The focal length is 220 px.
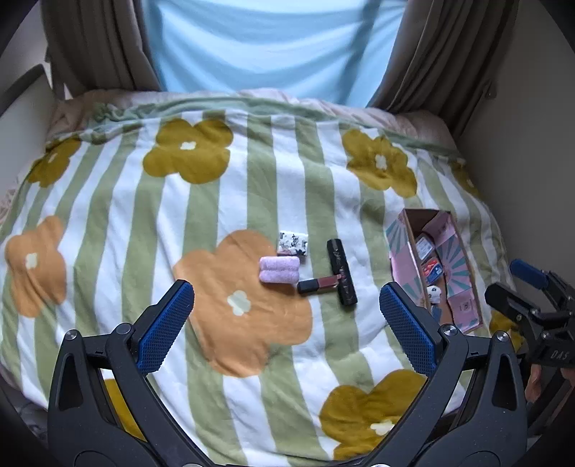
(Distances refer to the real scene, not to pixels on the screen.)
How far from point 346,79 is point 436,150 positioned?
55.3 cm

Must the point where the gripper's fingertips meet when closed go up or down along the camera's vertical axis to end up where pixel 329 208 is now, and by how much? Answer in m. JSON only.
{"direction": "up", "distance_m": 0.064}

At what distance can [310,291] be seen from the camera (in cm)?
42.8

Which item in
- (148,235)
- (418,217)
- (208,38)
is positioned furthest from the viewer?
(208,38)

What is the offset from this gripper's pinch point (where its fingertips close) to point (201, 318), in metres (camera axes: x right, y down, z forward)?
(-0.155, 0.143, 0.222)

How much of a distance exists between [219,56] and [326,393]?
3.863 ft

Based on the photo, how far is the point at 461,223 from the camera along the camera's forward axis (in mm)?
545

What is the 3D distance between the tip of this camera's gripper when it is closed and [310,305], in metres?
0.317

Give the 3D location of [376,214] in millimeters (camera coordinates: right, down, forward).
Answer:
(230, -17, 539)

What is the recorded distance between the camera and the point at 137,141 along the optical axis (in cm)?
54.0

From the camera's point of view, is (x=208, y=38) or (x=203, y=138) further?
(x=208, y=38)

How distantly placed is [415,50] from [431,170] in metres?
0.498

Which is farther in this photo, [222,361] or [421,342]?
[222,361]

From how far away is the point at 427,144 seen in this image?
756 millimetres

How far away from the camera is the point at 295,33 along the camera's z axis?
699 mm

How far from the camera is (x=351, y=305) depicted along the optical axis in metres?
0.424

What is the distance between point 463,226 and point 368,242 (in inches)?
14.70

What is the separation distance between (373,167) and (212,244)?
1.627 feet

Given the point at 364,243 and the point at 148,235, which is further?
the point at 364,243

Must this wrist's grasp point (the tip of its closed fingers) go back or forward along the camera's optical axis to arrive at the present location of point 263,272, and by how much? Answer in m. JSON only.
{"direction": "forward", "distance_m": 0.288}

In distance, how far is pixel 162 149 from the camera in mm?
523

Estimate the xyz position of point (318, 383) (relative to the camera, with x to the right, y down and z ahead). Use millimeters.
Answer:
(55, 289, 314)

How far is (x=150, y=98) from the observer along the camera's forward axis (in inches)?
24.66

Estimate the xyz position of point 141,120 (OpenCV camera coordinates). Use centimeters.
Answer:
(-49.2, -33.8, 56.9)

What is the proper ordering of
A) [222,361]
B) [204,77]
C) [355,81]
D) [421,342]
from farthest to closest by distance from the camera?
[355,81]
[204,77]
[222,361]
[421,342]

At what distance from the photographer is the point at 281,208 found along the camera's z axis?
1.661ft

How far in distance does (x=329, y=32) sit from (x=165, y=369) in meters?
1.236
